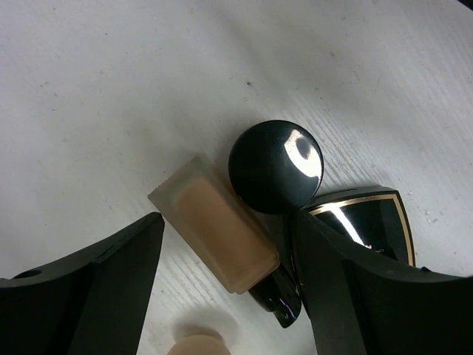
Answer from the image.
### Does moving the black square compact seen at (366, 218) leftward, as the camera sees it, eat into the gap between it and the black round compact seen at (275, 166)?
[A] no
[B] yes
B

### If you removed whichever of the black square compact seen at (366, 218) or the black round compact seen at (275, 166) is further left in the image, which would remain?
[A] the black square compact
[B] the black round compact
A

